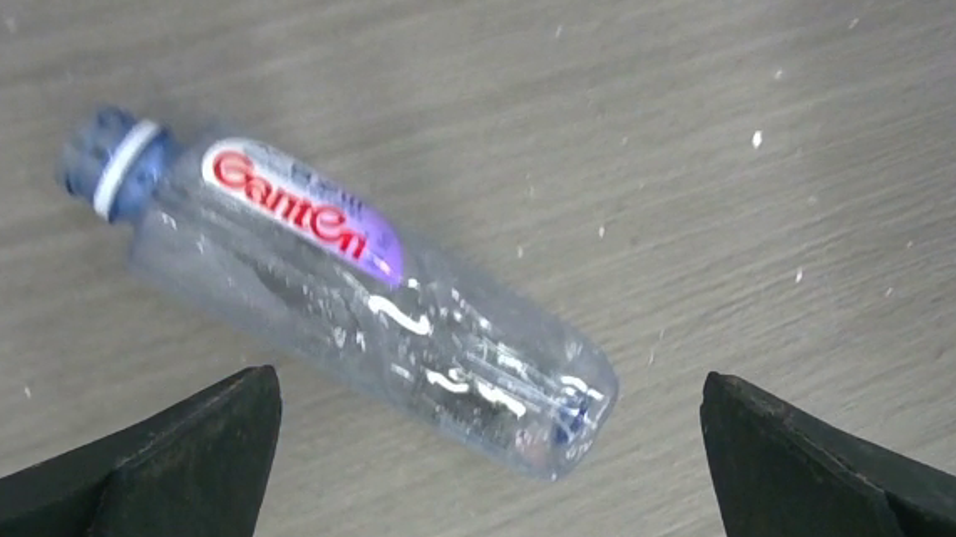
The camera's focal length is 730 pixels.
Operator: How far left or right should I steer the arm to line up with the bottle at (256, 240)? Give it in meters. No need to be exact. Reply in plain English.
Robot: 0.06 m to the left to line up with the bottle at (256, 240).
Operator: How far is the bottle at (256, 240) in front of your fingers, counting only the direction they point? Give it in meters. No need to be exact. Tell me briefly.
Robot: Close to 0.06 m.
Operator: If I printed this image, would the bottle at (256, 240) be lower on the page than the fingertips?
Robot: No.
